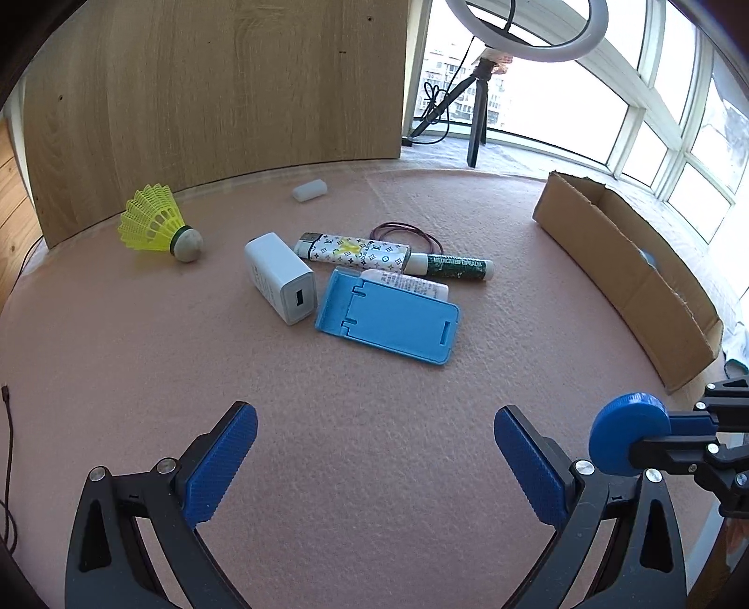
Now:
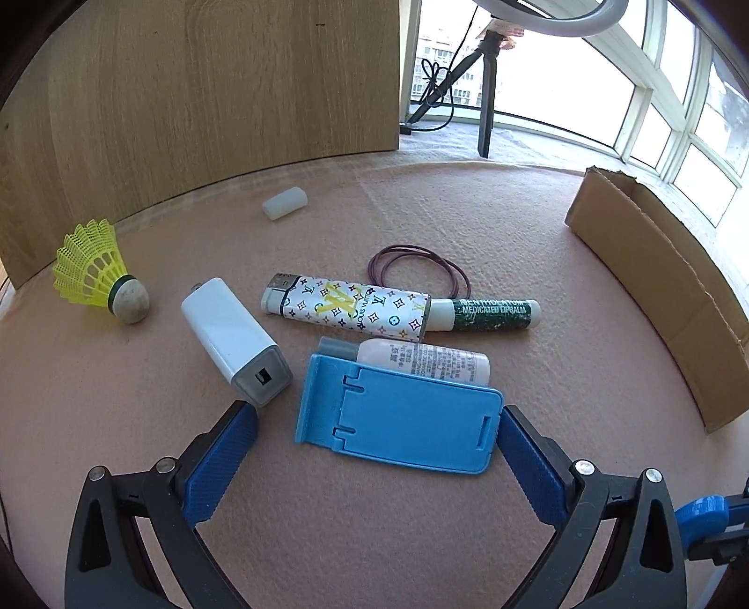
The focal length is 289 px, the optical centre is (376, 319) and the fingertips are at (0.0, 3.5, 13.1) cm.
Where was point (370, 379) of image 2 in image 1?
[370, 288]
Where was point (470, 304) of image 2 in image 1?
[439, 257]
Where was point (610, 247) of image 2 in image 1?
[567, 235]
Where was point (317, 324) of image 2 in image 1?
[333, 263]
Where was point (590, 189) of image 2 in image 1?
[551, 189]
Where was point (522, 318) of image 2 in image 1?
[479, 270]
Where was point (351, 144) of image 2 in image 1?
[361, 151]
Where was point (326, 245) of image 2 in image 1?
[340, 220]
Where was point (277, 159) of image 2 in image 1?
[302, 159]
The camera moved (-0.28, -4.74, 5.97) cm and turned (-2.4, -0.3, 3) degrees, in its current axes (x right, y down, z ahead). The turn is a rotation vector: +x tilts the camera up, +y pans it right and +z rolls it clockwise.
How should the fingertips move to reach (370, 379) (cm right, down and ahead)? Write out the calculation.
Match in image 1: (370, 288)
Lens distortion: small
Corrected for the turn = (370, 288) rotated by (2.4, 0.3, -3) degrees = (370, 276)
Disparity in y = 276 - 379 = -103 px
Pixels from centre = 276 - 319 = -43 px
Depth = (focal length × move down - pixels from centre × move ahead) / disparity = (289 × (-4.74) - (-43) × 5.97) / (-103) = (-1369.86 - (-256.71)) / (-103) = -1113.15 / (-103) = 10.8 cm
Right of the camera = (x - centre x) × depth / focal length = (370 - 376) × 10.8 / 289 = -0.2 cm
Down from the camera = (y - centre y) × depth / focal length = (379 - 319) × 10.8 / 289 = 2.2 cm
Offset = (right, down, depth) - fingertips = (-0.2, 2.2, 10.8) - (0.0, 3.5, 13.1) = (-0.2, -1.3, -2.3) cm
Between the fingers? maybe
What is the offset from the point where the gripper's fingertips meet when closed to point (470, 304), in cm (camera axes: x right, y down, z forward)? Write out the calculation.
Match in image 1: (439, 257)
Lens distortion: small
Corrected for the turn = (439, 257) rotated by (2.4, 0.3, -3) degrees = (438, 241)
Disparity in y = 241 - 304 = -63 px
Pixels from centre = 241 - 319 = -78 px
Depth = (focal length × move down - pixels from centre × move ahead) / disparity = (289 × (-4.74) - (-78) × 5.97) / (-63) = (-1369.86 - (-465.66)) / (-63) = -904.2 / (-63) = 14.4 cm
Right of the camera ≈ 4.8 cm
Down from the camera ≈ -0.8 cm
Offset = (right, down, depth) - fingertips = (4.8, -0.8, 14.4) - (0.0, 3.5, 13.1) = (4.8, -4.3, 1.3) cm
Between the fingers? no
